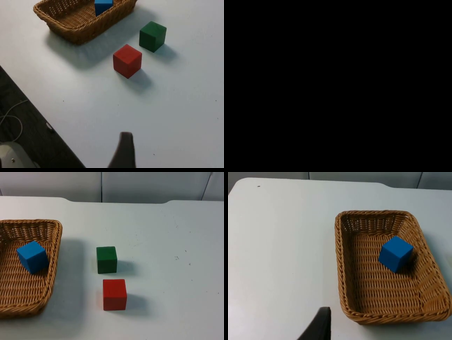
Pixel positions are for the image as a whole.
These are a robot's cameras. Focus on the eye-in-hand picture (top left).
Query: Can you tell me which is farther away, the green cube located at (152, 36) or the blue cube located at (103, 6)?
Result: The blue cube
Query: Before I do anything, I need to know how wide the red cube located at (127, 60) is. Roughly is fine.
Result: 75mm
